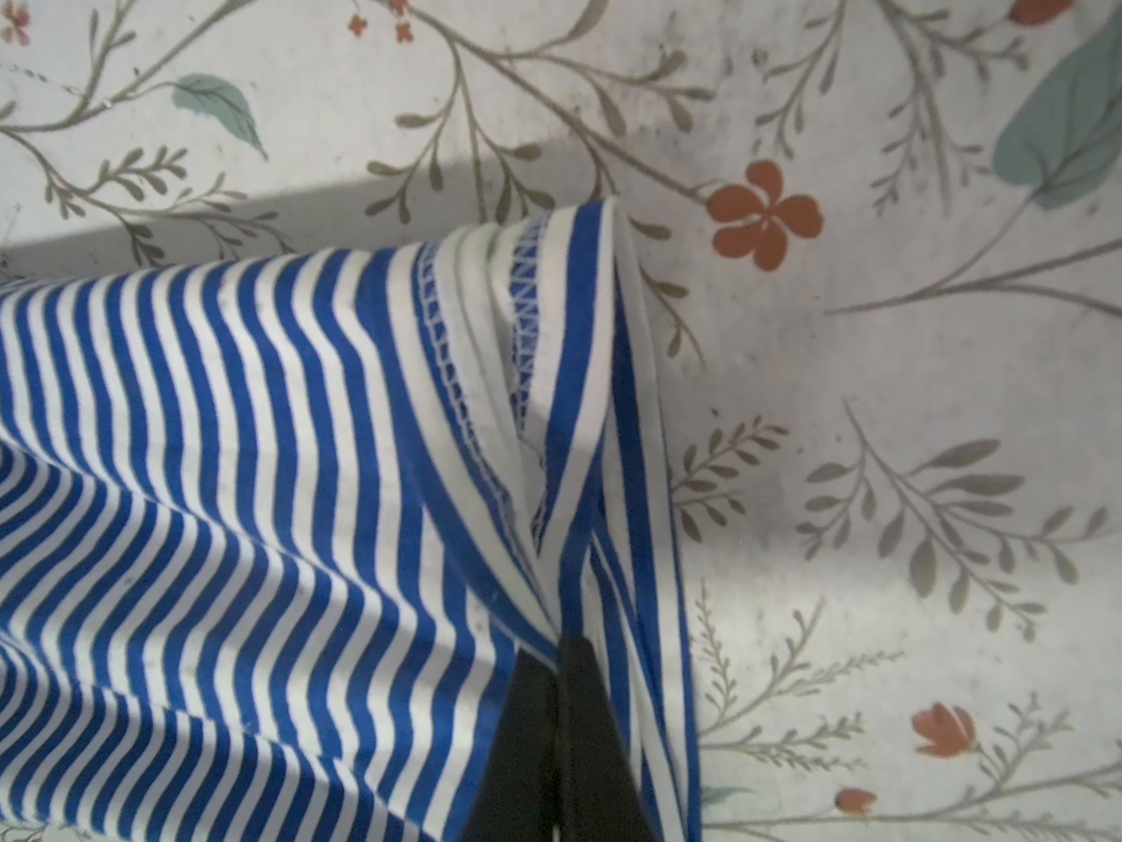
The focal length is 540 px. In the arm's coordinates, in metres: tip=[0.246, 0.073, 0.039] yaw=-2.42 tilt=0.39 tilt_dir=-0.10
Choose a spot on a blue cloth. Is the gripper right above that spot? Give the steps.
Blue cloth: at (201, 520)
Spot straight below the gripper: (588, 572)
Gap right in the image ≈ -0.100 m
Gap up in the image ≈ 0.004 m
Image right, in the arm's axes = (cos(yaw), sin(yaw)) = (cos(-2.42), sin(-2.42)) = (-0.751, -0.661)
Image up, in the arm's axes = (-sin(yaw), cos(yaw)) = (0.661, -0.751)
Move = gap right · image right + gap up · image up = -0.100 · (-0.751, -0.661) + 0.004 · (0.661, -0.751) = (0.078, 0.063) m
New position = tip + move = (0.246, 0.073) + (0.078, 0.063) = (0.324, 0.136) m
Distance to move = √(0.078² + 0.063²) = 0.100 m
Lined up (within 0.02 m)? 0.100 ≥ 0.02, so no
